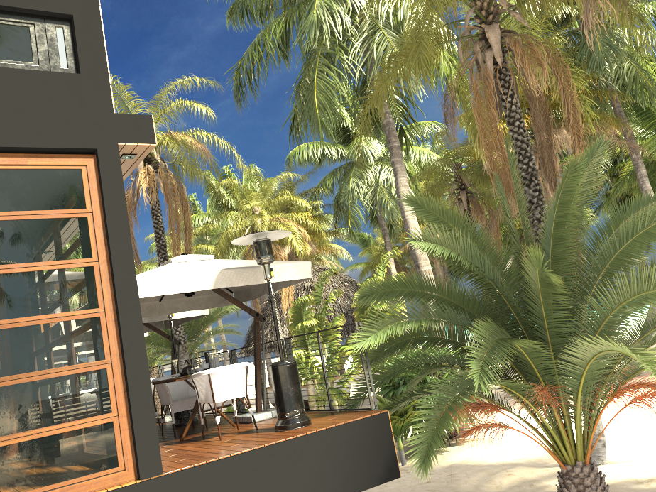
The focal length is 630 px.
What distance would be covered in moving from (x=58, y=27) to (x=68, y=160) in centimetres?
132

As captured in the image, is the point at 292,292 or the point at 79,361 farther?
the point at 292,292

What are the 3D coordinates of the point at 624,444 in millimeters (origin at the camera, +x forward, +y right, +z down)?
(10401, 4911, 3281)

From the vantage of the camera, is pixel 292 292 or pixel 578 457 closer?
pixel 578 457

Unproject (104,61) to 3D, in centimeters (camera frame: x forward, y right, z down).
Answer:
(598, -212, -175)

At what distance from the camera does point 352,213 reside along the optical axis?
32.1 metres

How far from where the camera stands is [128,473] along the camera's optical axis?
211 inches

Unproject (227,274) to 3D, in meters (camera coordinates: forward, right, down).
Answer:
(7.38, -1.17, 0.33)

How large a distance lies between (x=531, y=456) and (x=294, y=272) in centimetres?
608

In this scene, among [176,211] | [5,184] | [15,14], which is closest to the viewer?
[5,184]

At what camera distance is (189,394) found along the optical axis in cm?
887

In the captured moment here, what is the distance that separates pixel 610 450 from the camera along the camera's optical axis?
10188mm

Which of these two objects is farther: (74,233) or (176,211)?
(176,211)

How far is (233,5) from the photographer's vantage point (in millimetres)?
18697

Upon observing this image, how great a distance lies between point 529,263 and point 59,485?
4886 mm

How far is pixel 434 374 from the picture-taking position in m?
14.1

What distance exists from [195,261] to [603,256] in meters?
4.98

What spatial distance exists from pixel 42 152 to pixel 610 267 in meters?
6.13

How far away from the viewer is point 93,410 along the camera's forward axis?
5.34 metres

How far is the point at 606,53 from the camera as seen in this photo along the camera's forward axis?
62.9ft

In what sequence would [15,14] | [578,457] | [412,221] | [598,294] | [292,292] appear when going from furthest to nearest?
[292,292] > [412,221] > [578,457] > [598,294] > [15,14]

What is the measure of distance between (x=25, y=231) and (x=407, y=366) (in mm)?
4598

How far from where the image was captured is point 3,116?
5.38m
